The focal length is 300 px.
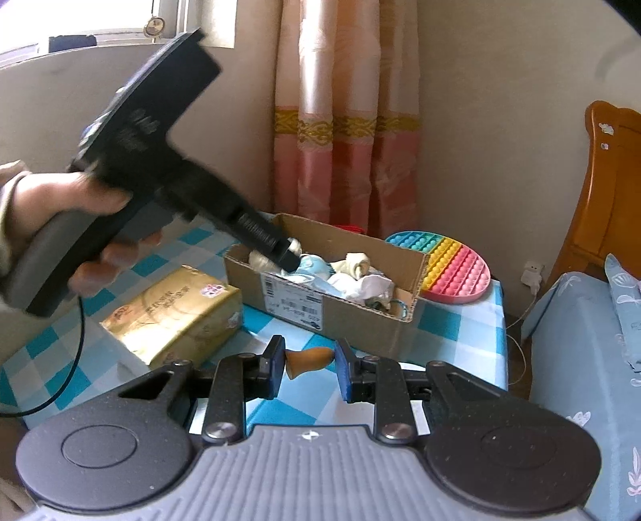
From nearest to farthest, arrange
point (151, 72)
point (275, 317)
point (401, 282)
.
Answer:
point (151, 72)
point (275, 317)
point (401, 282)

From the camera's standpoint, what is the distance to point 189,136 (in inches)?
18.48

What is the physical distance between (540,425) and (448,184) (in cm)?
114.6

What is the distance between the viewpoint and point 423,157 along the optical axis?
3.324 ft

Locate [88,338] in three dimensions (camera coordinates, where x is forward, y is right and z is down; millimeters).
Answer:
(306, -296, 83)

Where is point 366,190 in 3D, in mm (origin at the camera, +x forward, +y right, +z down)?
(704, 133, -208)

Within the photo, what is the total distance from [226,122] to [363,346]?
50.7 centimetres

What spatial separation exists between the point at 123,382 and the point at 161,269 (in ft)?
0.723

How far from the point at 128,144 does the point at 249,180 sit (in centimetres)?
59.2

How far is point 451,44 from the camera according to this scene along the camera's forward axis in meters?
0.738

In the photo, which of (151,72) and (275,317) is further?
(275,317)

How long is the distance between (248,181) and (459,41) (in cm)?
91.5

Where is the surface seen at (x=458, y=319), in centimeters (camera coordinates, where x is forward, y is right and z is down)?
(37.9, 20.5, 6.1)

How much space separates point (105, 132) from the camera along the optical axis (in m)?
0.094

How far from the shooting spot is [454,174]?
3.244 feet

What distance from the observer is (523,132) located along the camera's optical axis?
77.4 centimetres

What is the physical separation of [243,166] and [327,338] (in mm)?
469

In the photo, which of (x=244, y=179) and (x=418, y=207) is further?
(x=418, y=207)

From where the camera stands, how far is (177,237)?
0.529m

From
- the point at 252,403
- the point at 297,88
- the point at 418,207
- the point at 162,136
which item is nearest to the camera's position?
the point at 162,136

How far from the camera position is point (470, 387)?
75 millimetres

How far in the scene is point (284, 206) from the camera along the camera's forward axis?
29.96 inches

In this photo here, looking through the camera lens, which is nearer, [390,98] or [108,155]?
[108,155]
